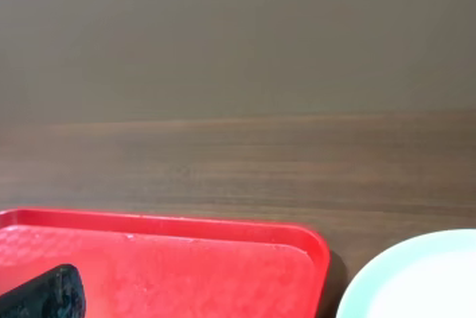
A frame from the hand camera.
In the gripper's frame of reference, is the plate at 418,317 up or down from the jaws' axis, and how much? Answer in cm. Down: 17.1 cm
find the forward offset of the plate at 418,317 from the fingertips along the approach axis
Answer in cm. 14.5 cm
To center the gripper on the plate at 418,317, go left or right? Right
